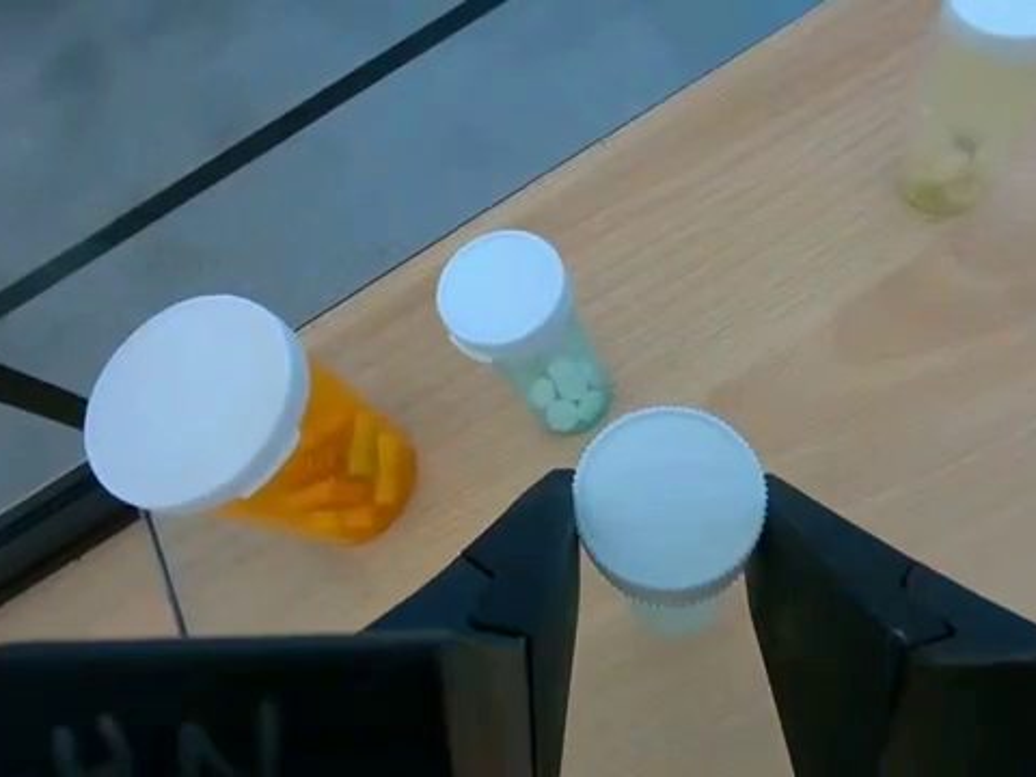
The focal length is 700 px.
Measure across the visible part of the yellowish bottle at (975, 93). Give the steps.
True size ≈ 2.9 cm
Edge pixels: (925, 73), (1035, 118)
Size in the image = √((1035 - 925)² + (118 - 73)²) = 119 px
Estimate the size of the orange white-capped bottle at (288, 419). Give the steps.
True size ≈ 7.1 cm
Edge pixels: (95, 388), (404, 439)
Size in the image = √((404 - 95)² + (439 - 388)²) = 313 px
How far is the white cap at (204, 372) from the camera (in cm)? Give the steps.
True size ≈ 4.4 cm
Edge pixels: (170, 510), (224, 297)
Size in the image = √((224 - 170)² + (510 - 297)²) = 220 px
Depth = focal length · true size / size in the image = 700 · 4.4 / 220 = 14.0 cm
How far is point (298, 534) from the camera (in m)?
0.178
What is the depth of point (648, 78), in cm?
149.9
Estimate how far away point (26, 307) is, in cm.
157.0
